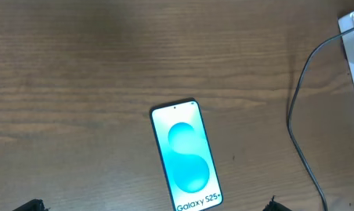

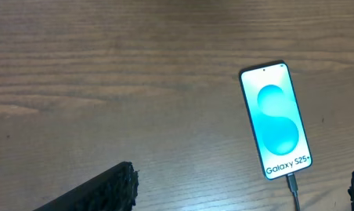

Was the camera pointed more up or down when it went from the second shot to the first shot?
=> up
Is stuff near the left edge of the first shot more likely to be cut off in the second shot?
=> no
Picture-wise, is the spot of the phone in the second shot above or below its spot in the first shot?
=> above
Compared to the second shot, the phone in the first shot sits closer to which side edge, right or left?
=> left
